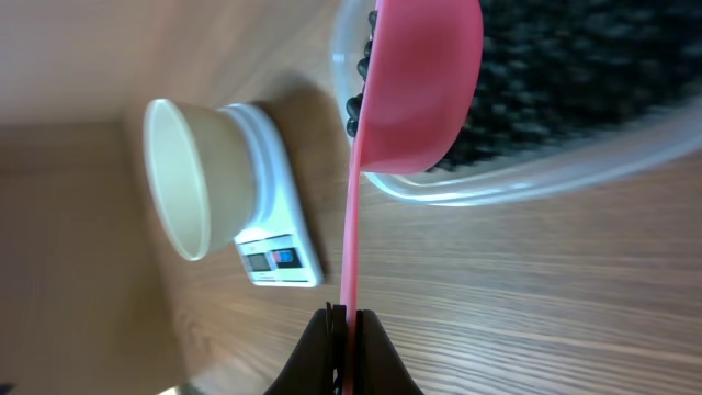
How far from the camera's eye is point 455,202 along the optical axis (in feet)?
0.792

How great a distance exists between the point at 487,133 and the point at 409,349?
20.6 centimetres

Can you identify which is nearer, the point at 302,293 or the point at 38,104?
the point at 302,293

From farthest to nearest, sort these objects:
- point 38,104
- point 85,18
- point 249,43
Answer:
1. point 38,104
2. point 85,18
3. point 249,43

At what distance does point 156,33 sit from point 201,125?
421 mm

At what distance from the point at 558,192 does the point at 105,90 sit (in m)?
0.957

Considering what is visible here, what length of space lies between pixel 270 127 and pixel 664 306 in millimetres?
333

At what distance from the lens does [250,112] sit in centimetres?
38.0

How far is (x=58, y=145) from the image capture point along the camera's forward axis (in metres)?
0.931

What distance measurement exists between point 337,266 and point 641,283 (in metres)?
0.243

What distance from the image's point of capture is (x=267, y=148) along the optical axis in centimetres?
36.5

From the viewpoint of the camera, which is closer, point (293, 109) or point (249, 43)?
point (293, 109)

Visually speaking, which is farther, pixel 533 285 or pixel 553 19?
pixel 533 285

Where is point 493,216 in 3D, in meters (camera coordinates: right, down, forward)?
(0.092, 0.013, 0.224)

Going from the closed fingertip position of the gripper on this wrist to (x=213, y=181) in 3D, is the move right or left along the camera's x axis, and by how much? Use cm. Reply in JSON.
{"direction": "left", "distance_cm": 11.7}

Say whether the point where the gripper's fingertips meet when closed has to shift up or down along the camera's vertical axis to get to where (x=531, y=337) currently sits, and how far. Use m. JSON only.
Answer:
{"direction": "down", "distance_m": 0.054}

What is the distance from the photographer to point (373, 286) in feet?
1.065

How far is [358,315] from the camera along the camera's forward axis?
0.281 ft

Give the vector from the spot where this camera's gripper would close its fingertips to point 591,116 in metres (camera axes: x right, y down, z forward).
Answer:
(0.102, -0.068, 0.052)

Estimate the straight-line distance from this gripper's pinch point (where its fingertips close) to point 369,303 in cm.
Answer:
24.9

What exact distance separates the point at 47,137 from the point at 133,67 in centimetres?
38.3

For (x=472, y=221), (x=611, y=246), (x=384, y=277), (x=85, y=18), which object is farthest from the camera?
(x=85, y=18)

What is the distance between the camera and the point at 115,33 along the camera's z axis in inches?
24.73

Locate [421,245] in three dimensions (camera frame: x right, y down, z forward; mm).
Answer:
(57, 37, 272)

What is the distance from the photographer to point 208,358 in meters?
0.822

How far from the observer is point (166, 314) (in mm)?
1026

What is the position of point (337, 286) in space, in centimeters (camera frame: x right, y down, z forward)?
(-1.0, 9.3, 36.6)
